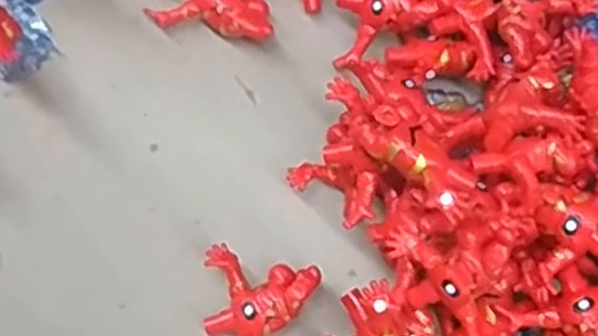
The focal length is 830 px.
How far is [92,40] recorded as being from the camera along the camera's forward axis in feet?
1.103

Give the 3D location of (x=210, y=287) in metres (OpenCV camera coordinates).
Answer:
(-0.031, 0.043, 0.300)

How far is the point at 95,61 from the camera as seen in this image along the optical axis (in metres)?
0.333

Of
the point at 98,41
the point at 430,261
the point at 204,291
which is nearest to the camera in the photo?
the point at 430,261

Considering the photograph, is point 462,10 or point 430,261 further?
point 462,10

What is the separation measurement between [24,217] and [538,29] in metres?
0.198

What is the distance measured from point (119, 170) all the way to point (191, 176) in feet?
0.086

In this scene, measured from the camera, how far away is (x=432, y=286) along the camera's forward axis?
0.882ft

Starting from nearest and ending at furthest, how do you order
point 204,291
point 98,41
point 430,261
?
1. point 430,261
2. point 204,291
3. point 98,41

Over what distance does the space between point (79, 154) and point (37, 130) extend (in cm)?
2.0

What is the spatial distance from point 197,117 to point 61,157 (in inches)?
2.06

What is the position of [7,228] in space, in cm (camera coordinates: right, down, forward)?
(-10.4, 2.2, 30.8)

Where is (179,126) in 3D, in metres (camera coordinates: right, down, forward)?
(-0.045, -0.016, 0.322)

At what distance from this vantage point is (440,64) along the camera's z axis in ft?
1.009

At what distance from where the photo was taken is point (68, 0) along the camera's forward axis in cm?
34.0

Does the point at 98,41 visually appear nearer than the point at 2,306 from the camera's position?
No

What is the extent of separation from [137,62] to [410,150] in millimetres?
127

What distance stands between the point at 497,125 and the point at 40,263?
6.61 inches

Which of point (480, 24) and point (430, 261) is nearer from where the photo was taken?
point (430, 261)

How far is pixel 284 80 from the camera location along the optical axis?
32.7 centimetres

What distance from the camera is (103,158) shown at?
316 millimetres

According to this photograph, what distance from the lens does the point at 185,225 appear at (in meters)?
0.307

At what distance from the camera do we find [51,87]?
0.329 metres
